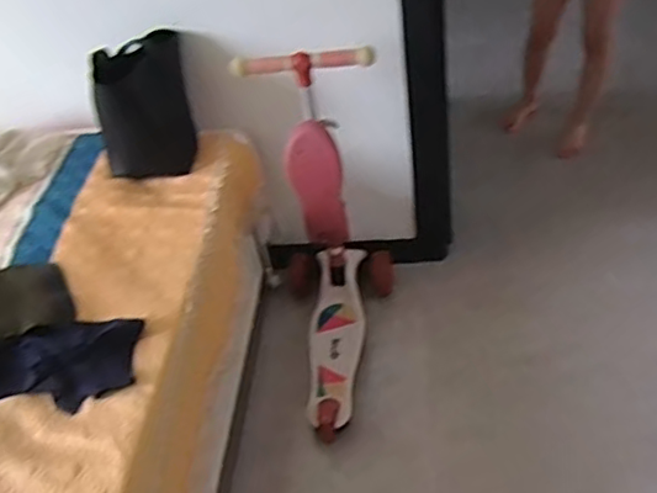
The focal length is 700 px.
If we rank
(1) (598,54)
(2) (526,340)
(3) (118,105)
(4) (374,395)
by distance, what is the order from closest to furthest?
(3) (118,105) < (4) (374,395) < (2) (526,340) < (1) (598,54)

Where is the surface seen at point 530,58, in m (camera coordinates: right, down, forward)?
(0.630, -0.586, 2.177)

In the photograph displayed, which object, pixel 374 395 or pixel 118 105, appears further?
pixel 374 395

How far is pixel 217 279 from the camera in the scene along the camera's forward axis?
4.401 feet

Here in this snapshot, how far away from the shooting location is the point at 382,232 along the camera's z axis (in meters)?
1.80

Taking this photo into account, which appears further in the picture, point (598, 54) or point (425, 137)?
point (598, 54)

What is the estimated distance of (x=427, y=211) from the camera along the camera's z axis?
1.80m

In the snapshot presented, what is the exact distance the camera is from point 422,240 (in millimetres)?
1854

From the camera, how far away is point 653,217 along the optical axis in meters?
1.91

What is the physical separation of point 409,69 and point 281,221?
0.51 metres

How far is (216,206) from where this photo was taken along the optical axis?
1448 mm

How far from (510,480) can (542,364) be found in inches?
15.14

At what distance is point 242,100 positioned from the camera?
1.60 m

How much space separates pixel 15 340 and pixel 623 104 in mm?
1772

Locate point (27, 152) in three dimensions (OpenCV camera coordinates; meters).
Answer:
(-0.659, -0.207, 1.559)

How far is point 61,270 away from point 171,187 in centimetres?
28.7

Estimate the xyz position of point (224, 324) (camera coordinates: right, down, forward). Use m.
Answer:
(-0.201, 0.152, 1.370)

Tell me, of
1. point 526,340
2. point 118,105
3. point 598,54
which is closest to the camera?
point 118,105

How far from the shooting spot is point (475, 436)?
1.44 meters

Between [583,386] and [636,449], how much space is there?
17.6cm

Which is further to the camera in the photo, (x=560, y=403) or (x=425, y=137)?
(x=425, y=137)

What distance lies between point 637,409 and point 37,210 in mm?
1294

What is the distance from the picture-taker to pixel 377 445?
4.797 feet
